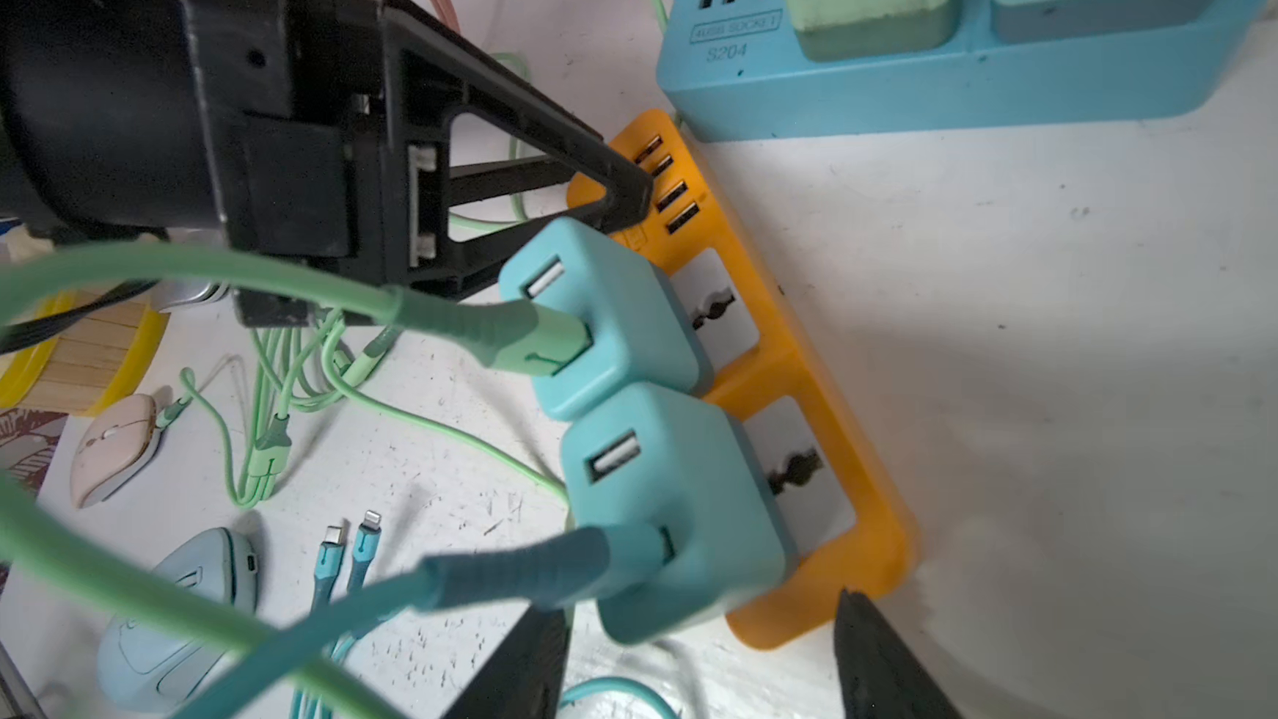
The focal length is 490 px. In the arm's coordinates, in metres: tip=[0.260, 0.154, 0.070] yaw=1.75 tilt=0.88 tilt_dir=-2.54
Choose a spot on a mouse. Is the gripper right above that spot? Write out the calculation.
Mouse: pixel (153, 667)
Going straight down, the gripper lands at: (703, 618)
Offset right in the picture ≈ -0.322 m
Offset up in the picture ≈ -0.052 m
Picture right, in the arm's axes = (cos(yaw), sin(yaw)) = (cos(1.75), sin(1.75)) = (-0.178, 0.984)
Picture up, in the arm's axes = (-sin(yaw), cos(yaw)) = (-0.984, -0.178)
Move = offset right * picture right + offset up * picture up = -0.322 * (-0.178, 0.984) + (-0.052) * (-0.984, -0.178) = (0.108, -0.308) m
New position = tip + move = (0.260, 0.154) + (0.108, -0.308) = (0.368, -0.154) m
Length of the move = sqrt(0.108^2 + (-0.308)^2) = 0.326 m
Lined up (within 0.02 m)? 0.326 >= 0.02, so no
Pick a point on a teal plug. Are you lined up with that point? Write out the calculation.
Teal plug: pixel (656, 453)
Going straight down, the gripper lands at: (703, 618)
Offset right in the picture ≈ -0.004 m
Offset up in the picture ≈ 0.028 m
Picture right, in the arm's axes = (cos(yaw), sin(yaw)) = (cos(1.75), sin(1.75)) = (-0.178, 0.984)
Picture up, in the arm's axes = (-sin(yaw), cos(yaw)) = (-0.984, -0.178)
Move = offset right * picture right + offset up * picture up = -0.004 * (-0.178, 0.984) + 0.028 * (-0.984, -0.178) = (-0.027, -0.009) m
New position = tip + move = (0.260, 0.154) + (-0.027, -0.009) = (0.233, 0.145) m
Length of the move = sqrt((-0.027)^2 + (-0.009)^2) = 0.028 m
Lined up (within 0.02 m)? 0.028 >= 0.02, so no
